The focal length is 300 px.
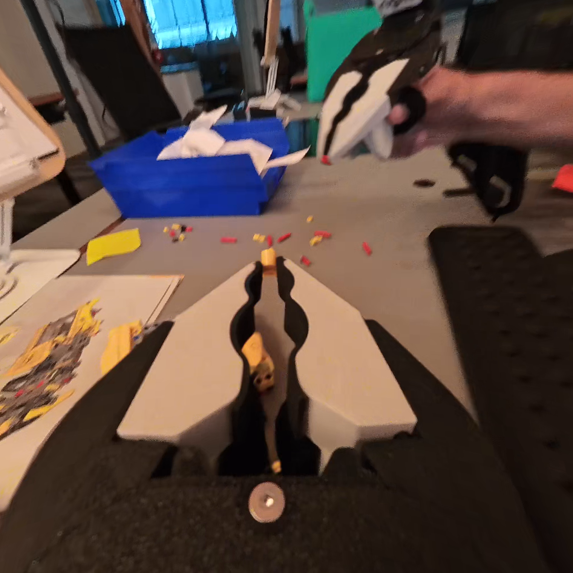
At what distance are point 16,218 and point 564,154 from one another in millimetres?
3404

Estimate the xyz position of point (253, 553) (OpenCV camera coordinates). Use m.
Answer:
(-0.005, 0.039, 0.043)

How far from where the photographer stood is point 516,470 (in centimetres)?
17.3

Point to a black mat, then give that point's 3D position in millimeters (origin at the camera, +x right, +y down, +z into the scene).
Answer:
[523,360], at (167, 52, 222)

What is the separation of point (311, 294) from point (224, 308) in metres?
0.03

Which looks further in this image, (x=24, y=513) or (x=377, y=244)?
(x=377, y=244)

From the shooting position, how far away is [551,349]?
8.89 inches

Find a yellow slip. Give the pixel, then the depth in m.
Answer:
(112,245), 0.465 m

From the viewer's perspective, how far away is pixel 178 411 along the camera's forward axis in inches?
2.62

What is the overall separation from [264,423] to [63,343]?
0.776 ft

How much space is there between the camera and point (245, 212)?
49.7 cm

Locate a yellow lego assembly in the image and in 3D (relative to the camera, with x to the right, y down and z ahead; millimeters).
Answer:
(259, 362), at (-20, 53, 211)

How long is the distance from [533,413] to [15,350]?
44.8 cm

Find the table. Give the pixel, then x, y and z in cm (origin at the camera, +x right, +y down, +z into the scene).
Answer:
[362,203], at (11.9, -13.1, 48.9)

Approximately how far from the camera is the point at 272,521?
1.86 inches

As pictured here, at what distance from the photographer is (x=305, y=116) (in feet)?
3.53

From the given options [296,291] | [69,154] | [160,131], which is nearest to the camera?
[296,291]

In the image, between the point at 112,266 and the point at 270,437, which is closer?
the point at 270,437

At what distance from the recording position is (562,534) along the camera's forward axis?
14.8 cm

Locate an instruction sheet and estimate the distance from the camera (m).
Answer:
(41,360), 0.288 m

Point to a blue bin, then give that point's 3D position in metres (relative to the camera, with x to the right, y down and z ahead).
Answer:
(194, 180), at (-0.144, -0.165, 0.468)

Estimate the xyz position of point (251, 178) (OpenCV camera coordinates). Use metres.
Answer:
(-0.053, -0.159, 0.449)

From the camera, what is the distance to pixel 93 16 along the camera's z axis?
443.9 cm
